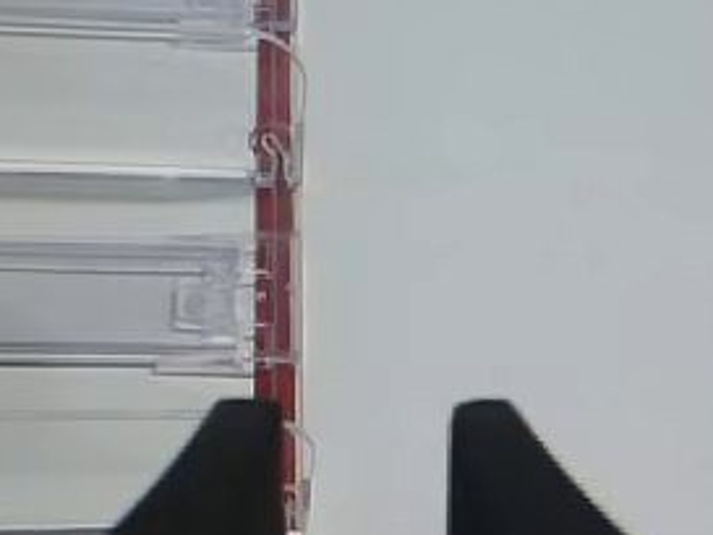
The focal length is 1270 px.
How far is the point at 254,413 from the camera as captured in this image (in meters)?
0.113

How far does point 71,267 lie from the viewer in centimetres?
33.8

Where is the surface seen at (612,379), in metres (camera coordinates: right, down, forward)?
(0.067, 0.029, 0.336)

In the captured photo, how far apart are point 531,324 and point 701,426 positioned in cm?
5.0

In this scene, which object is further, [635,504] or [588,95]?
[588,95]

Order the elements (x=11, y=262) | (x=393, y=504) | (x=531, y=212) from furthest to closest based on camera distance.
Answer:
1. (x=531, y=212)
2. (x=11, y=262)
3. (x=393, y=504)

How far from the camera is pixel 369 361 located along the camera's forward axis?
0.332m

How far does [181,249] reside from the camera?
0.345 m

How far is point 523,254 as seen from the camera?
14.01 inches

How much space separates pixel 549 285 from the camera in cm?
35.0

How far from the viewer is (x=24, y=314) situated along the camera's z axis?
32.8 cm

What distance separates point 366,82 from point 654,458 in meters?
0.142

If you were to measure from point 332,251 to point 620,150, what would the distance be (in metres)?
0.097

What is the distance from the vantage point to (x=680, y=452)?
1.068 ft

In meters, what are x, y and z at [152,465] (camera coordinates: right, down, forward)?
(-0.049, 0.047, 0.309)

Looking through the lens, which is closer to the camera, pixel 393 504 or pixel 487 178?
pixel 393 504

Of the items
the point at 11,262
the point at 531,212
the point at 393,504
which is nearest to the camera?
the point at 393,504

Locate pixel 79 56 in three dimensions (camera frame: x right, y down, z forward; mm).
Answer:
(-83, -63, 380)

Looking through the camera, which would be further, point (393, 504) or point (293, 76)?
point (293, 76)

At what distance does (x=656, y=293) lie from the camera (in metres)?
0.352

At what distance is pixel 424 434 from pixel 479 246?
6.1 cm

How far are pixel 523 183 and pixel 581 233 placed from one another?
0.023 m

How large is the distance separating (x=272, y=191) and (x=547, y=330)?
8.6 centimetres
